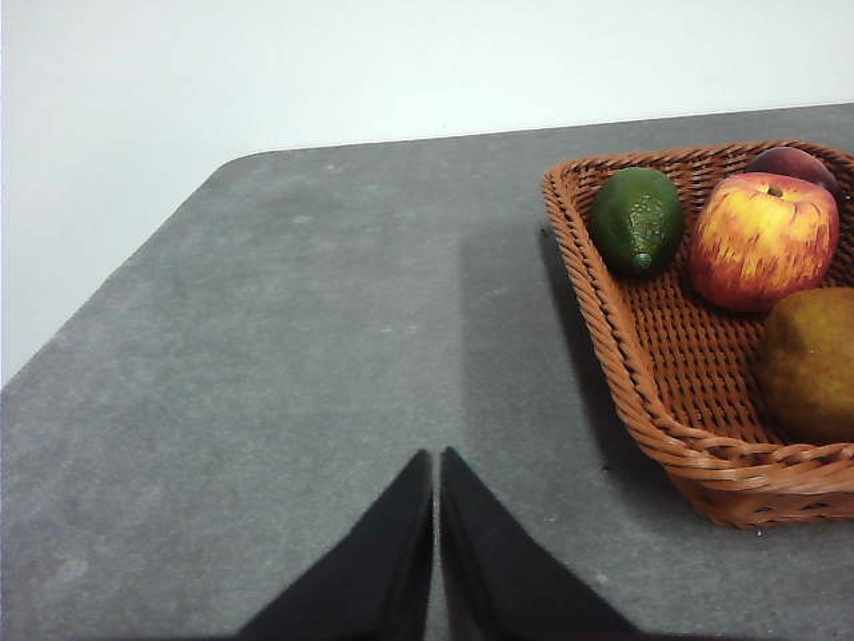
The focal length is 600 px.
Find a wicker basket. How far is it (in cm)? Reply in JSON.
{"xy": [677, 357], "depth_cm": 31.1}
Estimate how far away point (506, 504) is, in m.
0.257
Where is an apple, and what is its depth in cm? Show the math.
Pixel: (766, 230)
Opposite edges: (746, 310), (780, 175)
Size in pixels = √((780 - 746)² + (310 - 175)²) = 139 px
Actual size ≈ 7.4 cm
Distance = focal length × actual size / size in pixels = 600 × 7.4 / 139 = 31.9 cm
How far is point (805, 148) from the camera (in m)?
0.401
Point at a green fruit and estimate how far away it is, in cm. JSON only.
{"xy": [635, 226], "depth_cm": 34.9}
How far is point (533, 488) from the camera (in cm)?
26.3
